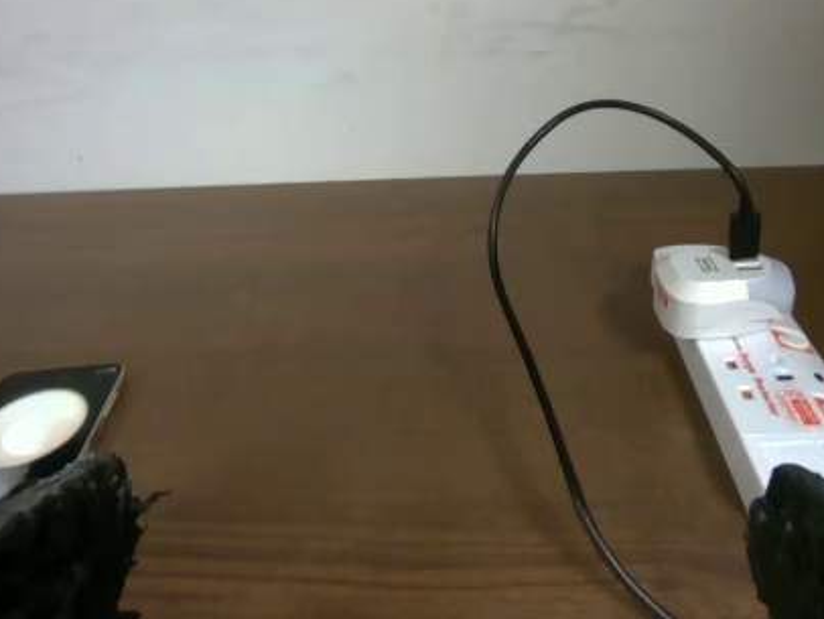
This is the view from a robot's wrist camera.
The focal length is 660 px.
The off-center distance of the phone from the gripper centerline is 223 mm left.
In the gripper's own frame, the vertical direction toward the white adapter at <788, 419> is down.
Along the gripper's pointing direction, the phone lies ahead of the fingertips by 200 mm.
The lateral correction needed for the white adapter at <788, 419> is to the right.
